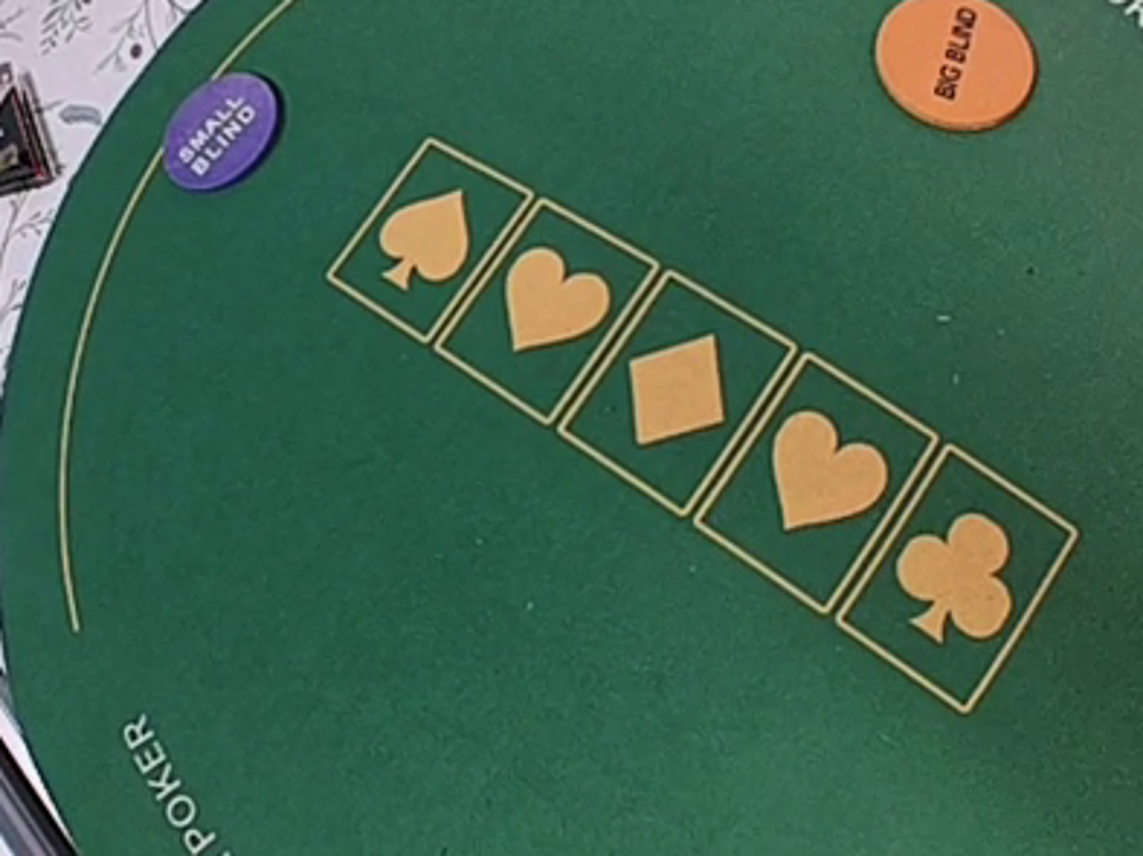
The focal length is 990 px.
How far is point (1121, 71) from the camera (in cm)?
23.4
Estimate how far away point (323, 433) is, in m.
0.294
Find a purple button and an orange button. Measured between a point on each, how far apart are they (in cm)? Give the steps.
Purple button: pixel (224, 129), depth: about 32.8 cm
Orange button: pixel (952, 50), depth: about 25.0 cm
Difference across the image: about 22.7 cm
Depth difference = 32.8 - 25.0 = 7.8 cm
Distance = sqrt(difference across the image^2 + depth difference^2) = sqrt(22.7^2 + 7.8^2) = 24.0 cm
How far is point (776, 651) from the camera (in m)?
0.239
